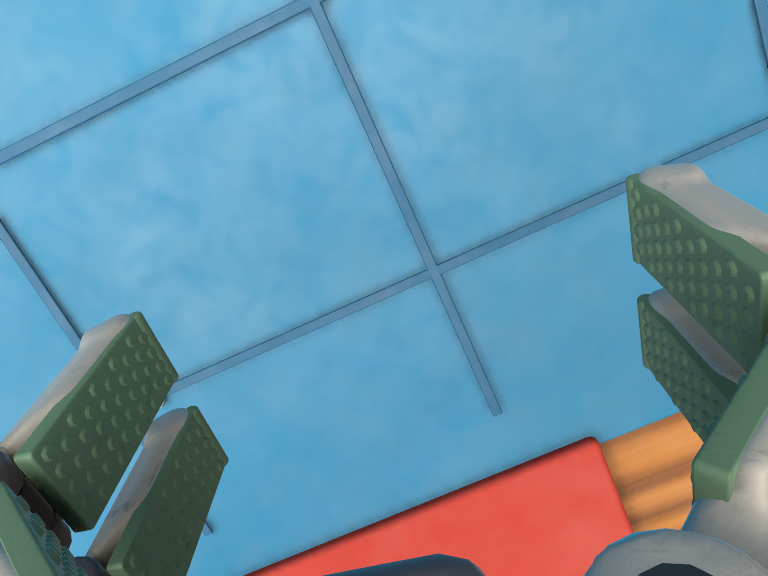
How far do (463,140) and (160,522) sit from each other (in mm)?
232

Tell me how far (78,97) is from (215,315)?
130 mm

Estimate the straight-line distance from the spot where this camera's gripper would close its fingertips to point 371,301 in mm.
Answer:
179

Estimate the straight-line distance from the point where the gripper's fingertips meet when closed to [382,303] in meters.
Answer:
0.182

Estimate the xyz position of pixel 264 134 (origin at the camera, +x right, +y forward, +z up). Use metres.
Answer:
(-0.062, 0.288, 0.079)

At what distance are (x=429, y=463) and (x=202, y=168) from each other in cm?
22.0

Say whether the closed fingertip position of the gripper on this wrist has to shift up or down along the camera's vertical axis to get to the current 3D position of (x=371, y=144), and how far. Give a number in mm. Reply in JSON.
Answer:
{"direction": "up", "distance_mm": 86}

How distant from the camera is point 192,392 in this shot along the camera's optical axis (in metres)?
0.331

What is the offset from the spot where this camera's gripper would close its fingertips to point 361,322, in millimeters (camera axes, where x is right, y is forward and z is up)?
(-17, 185, -8)

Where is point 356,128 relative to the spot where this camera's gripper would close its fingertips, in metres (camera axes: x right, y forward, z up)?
(-0.018, 0.153, 0.094)

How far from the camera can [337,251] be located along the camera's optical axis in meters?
0.308

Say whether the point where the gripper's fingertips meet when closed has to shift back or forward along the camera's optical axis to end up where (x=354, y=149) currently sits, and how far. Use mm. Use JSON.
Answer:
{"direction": "forward", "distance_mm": 156}

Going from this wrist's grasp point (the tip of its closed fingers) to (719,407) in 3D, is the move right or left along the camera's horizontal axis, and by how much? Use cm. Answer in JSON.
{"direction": "right", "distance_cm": 5.7}

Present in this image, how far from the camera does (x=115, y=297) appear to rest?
12.26 inches

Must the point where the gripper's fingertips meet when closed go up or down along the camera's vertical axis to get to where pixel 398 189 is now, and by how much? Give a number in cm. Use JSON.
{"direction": "up", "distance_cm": 6.4}

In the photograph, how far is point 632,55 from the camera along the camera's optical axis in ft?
0.927

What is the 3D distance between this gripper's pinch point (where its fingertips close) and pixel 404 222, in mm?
176

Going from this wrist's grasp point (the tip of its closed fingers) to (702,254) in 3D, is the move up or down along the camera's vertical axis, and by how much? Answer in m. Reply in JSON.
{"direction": "up", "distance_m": 0.017}

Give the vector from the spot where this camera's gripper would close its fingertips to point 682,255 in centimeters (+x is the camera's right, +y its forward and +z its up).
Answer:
(5.0, -3.6, 1.8)

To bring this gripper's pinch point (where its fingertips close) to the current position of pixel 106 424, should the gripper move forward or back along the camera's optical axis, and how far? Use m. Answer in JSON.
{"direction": "back", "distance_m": 0.025}
